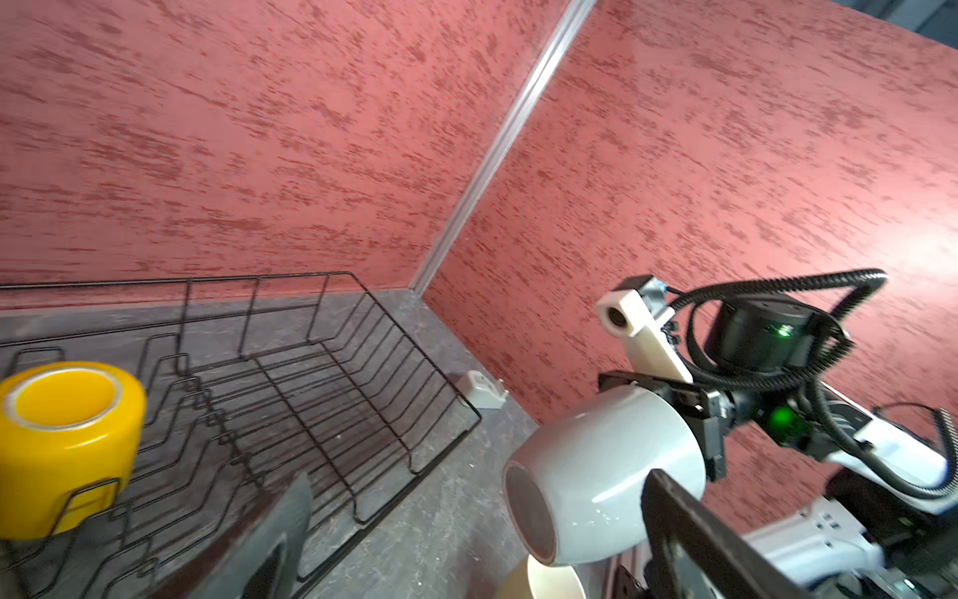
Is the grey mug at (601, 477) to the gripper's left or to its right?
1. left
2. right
2.

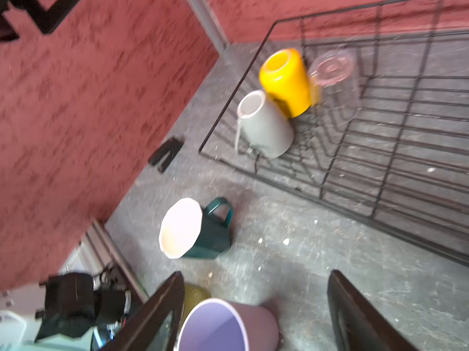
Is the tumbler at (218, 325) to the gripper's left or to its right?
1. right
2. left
2.

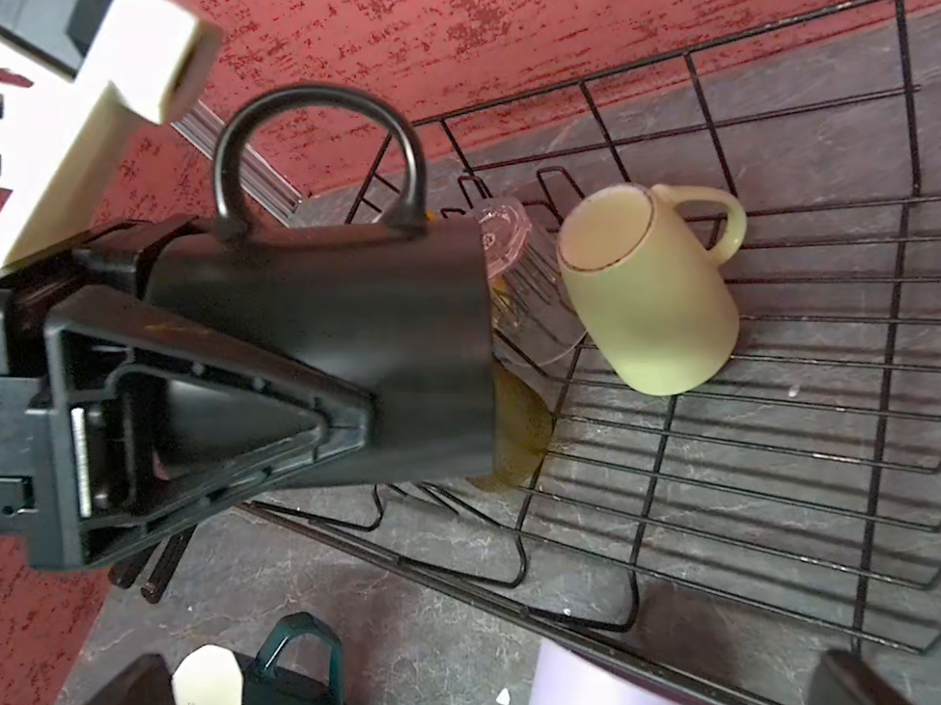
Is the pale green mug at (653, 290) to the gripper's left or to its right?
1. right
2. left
1.

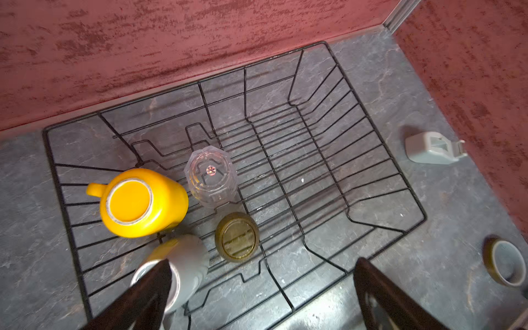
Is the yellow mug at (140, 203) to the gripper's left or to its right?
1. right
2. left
2.

